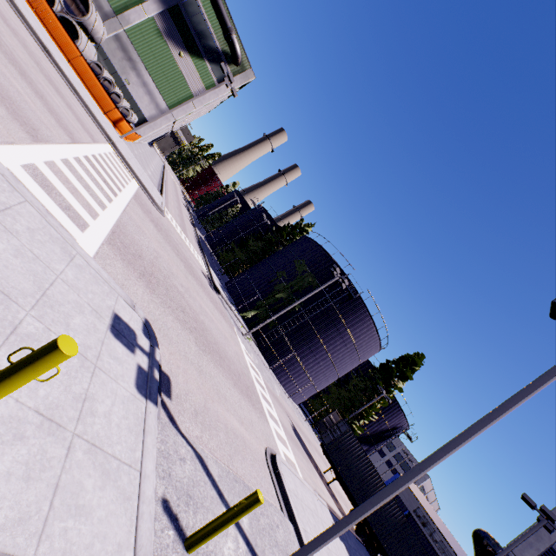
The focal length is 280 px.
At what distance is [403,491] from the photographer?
186ft

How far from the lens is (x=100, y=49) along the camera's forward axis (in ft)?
84.8

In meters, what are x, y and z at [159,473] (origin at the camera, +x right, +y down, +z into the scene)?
(-2.00, 3.31, 4.70)

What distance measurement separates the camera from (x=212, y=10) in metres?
27.3

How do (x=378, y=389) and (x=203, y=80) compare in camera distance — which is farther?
(x=378, y=389)

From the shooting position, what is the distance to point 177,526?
14.5ft

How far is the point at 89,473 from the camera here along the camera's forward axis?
3344 mm

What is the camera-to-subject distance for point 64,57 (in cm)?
1873

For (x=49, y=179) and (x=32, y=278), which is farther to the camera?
(x=49, y=179)

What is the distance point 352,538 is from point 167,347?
18.0m

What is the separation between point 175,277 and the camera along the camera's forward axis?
553 inches

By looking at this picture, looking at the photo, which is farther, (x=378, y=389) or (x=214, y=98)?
(x=378, y=389)

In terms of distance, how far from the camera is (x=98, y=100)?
66.1ft

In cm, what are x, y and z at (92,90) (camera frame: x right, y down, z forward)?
(-1324, -1336, 1984)

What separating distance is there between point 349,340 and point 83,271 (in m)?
28.4

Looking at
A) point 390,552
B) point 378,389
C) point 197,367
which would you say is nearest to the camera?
point 197,367

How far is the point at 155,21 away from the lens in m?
26.3

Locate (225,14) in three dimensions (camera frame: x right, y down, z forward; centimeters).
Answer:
(-501, -2512, 2648)

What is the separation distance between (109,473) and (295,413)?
27.4 metres

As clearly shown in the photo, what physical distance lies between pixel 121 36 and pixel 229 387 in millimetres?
33075

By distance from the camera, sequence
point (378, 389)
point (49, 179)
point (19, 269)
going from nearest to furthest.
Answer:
1. point (19, 269)
2. point (49, 179)
3. point (378, 389)

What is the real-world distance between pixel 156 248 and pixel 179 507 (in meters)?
11.4

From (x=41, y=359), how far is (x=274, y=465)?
1105 cm
